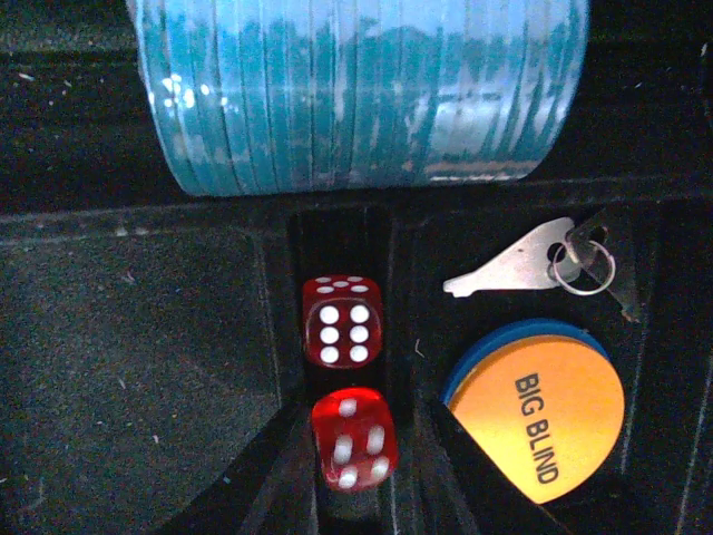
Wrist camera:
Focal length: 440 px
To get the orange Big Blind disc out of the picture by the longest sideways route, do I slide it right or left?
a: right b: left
b
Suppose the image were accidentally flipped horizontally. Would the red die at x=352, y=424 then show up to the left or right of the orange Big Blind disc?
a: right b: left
a
